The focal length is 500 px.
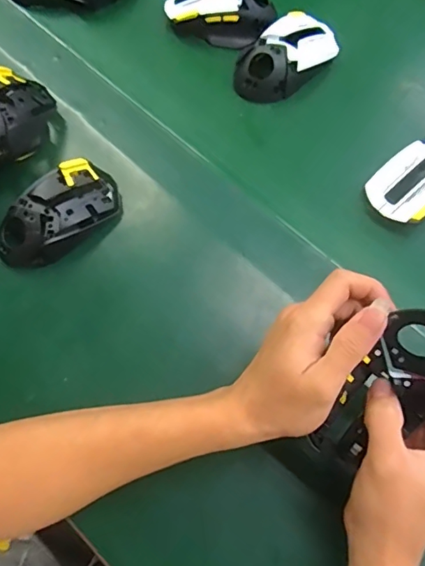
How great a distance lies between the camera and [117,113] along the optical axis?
0.498 meters

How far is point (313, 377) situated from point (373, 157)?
0.893 ft

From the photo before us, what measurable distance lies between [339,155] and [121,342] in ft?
0.905

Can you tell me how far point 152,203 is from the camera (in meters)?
0.468

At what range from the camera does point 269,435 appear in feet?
1.087

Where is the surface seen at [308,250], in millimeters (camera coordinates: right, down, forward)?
(86, -29, 452)

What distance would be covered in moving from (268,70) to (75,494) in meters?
0.417

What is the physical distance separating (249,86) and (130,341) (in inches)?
11.12

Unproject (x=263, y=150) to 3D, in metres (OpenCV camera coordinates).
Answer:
(0.050, -0.130, 0.490)

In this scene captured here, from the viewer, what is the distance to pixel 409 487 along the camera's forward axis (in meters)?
0.303

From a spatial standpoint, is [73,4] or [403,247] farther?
[73,4]

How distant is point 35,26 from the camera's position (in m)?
0.517

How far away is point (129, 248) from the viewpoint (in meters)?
0.457

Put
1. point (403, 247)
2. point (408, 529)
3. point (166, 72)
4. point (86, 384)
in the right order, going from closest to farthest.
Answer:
point (408, 529) → point (86, 384) → point (403, 247) → point (166, 72)

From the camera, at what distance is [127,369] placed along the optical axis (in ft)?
1.379

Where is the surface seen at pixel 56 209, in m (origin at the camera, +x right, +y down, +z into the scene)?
(-0.136, -0.064, 0.431)

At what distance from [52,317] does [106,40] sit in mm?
325

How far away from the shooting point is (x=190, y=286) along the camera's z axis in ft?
1.460

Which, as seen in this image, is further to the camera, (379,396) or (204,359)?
(204,359)

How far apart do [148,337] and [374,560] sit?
230 millimetres

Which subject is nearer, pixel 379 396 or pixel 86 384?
pixel 379 396

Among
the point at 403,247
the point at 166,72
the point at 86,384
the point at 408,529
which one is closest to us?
the point at 408,529

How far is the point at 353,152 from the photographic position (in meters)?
0.492
